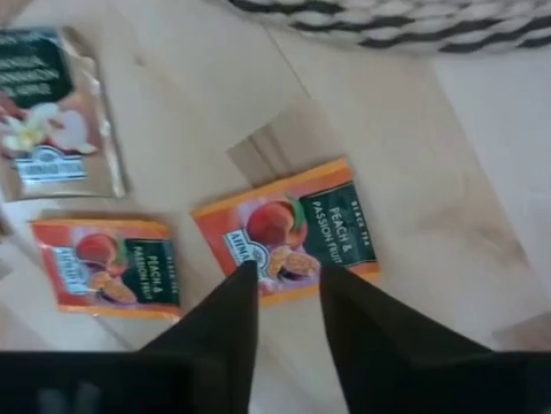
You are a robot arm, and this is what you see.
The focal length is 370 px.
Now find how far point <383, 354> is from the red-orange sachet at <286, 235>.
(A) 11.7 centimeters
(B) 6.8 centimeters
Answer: (A) 11.7 centimeters
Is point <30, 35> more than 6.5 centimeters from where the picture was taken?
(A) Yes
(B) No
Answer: (A) Yes
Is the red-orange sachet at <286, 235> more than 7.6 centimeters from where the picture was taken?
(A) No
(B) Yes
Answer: (B) Yes
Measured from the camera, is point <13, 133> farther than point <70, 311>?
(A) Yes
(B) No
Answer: (B) No
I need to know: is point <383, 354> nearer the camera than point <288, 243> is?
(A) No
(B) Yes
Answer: (B) Yes
